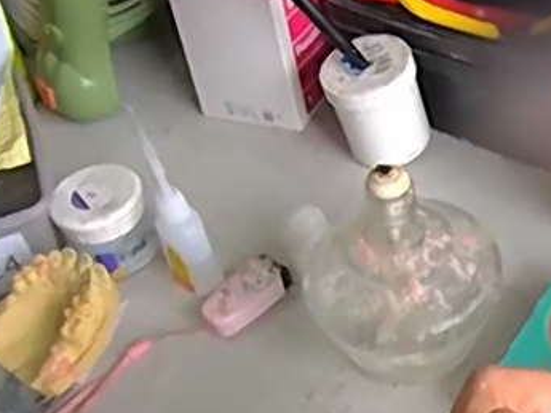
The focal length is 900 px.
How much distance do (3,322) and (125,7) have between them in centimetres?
26.2

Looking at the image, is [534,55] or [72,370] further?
[534,55]

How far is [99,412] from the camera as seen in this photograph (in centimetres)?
45.6

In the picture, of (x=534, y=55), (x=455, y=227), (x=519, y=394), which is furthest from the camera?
(x=534, y=55)

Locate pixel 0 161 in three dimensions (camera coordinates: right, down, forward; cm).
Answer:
(-15.6, -2.6, 53.3)

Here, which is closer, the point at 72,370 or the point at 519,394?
the point at 519,394

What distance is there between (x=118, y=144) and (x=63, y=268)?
0.184 meters

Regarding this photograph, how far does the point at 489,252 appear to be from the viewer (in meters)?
0.420

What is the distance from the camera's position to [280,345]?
468mm

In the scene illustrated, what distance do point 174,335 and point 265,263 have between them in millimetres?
61

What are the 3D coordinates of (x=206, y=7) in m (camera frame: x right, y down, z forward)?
(-0.043, -0.126, 0.573)

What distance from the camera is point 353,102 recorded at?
52.4 centimetres

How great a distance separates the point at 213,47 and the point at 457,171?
18.0cm

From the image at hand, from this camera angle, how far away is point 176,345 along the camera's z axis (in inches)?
18.80

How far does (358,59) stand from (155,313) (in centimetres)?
18.9

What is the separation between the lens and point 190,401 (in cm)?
44.5

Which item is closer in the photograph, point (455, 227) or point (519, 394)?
point (519, 394)

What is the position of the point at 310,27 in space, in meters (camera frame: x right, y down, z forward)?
(0.023, -0.118, 0.593)

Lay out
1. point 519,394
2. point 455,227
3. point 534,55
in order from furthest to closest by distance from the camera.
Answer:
point 534,55
point 455,227
point 519,394

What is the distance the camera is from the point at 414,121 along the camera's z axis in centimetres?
54.5

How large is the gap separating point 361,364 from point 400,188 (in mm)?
101

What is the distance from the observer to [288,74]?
23.28 inches

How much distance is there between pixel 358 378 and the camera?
440mm
